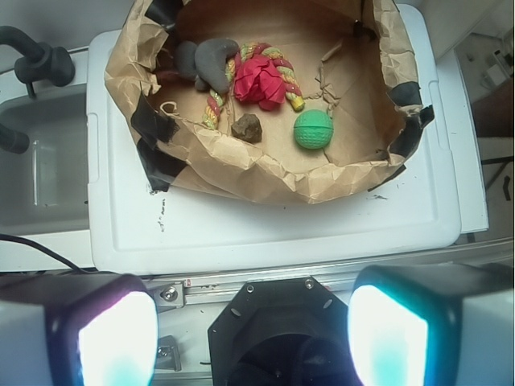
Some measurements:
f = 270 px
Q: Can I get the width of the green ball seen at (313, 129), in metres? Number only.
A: 0.039
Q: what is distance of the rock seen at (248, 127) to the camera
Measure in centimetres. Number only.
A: 26.5
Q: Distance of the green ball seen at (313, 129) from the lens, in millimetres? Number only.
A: 257
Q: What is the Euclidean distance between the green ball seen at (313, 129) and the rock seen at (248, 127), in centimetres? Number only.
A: 6.4
